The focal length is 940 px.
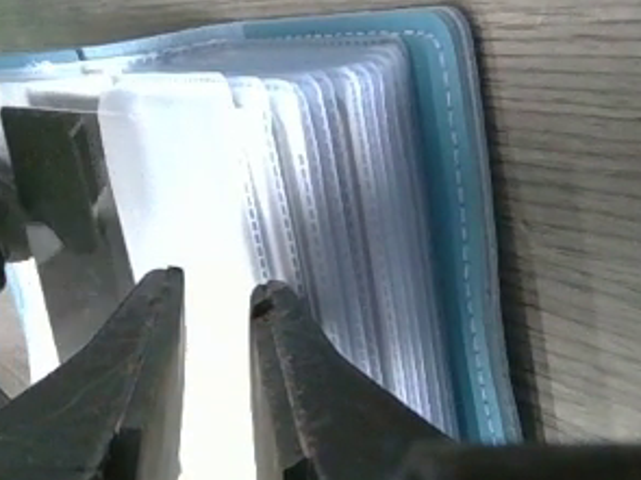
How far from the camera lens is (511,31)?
0.427 ft

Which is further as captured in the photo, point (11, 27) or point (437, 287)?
point (11, 27)

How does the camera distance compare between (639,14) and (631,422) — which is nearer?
(639,14)

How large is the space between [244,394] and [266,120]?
5.5cm

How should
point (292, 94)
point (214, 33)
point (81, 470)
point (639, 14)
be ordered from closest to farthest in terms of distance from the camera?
1. point (81, 470)
2. point (639, 14)
3. point (292, 94)
4. point (214, 33)

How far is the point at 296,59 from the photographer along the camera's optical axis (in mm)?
148

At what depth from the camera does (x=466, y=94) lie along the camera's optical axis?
13.6 centimetres

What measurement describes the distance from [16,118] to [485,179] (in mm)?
119

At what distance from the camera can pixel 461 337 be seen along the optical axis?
0.153m

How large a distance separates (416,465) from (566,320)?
0.109 m

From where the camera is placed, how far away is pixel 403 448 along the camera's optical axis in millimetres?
82

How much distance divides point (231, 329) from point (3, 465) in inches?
3.52

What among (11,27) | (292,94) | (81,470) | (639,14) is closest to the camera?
(81,470)

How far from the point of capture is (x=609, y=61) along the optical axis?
0.391ft

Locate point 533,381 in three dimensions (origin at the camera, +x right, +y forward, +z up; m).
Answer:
(0.033, 0.152, -0.022)

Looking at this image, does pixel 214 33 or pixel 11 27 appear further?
pixel 11 27

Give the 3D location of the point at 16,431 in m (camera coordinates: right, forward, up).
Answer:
(-0.027, 0.083, -0.017)

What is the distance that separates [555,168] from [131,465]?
0.078 m

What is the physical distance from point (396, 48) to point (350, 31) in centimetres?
1.5

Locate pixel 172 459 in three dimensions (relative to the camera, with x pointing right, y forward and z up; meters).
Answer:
(-0.020, 0.124, -0.029)

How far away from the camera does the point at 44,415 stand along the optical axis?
0.087 metres

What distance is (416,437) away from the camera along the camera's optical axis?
0.086m

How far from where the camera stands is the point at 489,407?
0.507 ft
